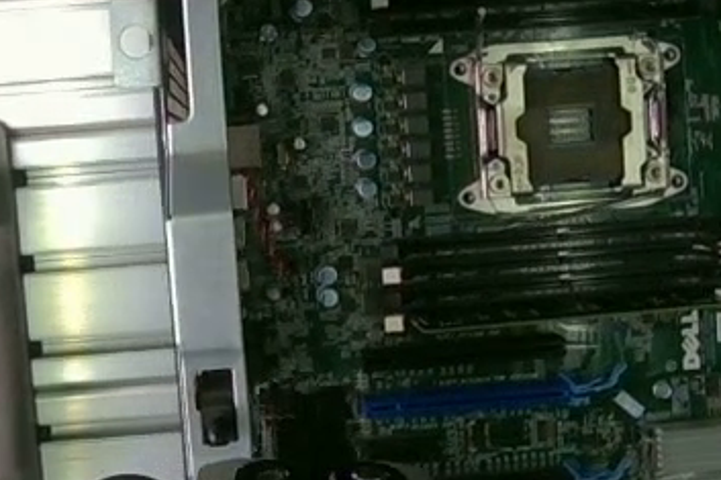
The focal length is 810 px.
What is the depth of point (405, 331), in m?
0.35
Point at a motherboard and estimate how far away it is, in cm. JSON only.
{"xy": [560, 174], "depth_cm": 35.3}
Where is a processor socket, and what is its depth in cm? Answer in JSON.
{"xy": [570, 117], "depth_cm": 35.3}
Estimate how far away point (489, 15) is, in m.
0.35
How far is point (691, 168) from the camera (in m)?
0.36
